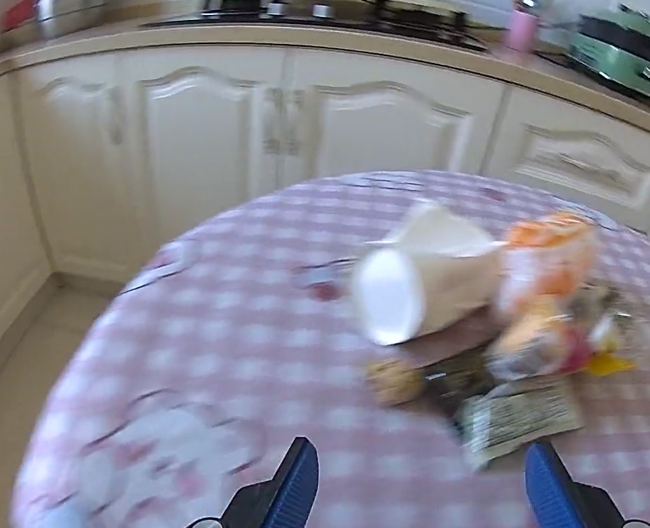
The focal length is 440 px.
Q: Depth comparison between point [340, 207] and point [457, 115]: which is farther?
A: point [457, 115]
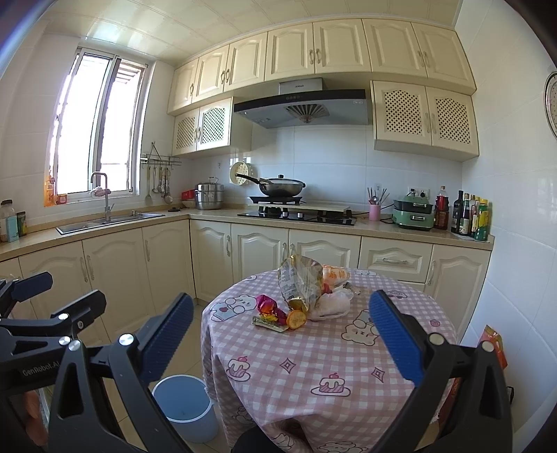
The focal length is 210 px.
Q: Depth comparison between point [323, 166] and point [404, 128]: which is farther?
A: point [323, 166]
